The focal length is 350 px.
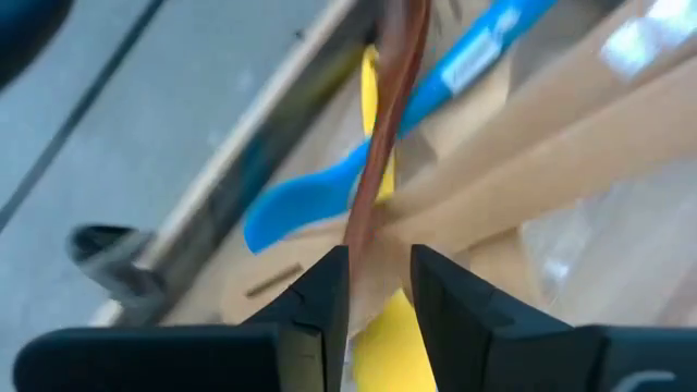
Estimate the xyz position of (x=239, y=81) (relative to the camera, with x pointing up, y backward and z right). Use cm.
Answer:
(44.1, -131.0, -41.6)

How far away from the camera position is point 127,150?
1411 mm

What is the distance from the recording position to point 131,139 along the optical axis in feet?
4.640

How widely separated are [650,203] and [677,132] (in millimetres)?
98

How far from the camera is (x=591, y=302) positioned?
16.2cm

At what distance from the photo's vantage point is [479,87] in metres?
0.162

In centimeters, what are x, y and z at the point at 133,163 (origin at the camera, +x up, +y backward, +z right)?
(14.2, -139.5, -86.6)

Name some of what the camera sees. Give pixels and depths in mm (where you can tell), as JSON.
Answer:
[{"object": "blue spoon", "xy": [316, 196]}, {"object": "yellow spoon", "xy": [380, 348], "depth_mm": 177}, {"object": "thin brown handle", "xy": [383, 142]}]

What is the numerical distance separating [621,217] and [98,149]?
1762 mm

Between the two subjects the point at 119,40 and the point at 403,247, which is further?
the point at 119,40

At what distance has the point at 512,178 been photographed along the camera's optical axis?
106 mm

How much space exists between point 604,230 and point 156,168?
1488mm

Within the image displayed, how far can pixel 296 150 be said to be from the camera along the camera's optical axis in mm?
212

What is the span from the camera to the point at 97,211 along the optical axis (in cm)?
140.9

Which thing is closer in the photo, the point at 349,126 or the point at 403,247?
the point at 403,247

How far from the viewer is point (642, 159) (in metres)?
0.089

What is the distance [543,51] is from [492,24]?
0.139 ft

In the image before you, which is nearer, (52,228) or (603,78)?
(603,78)
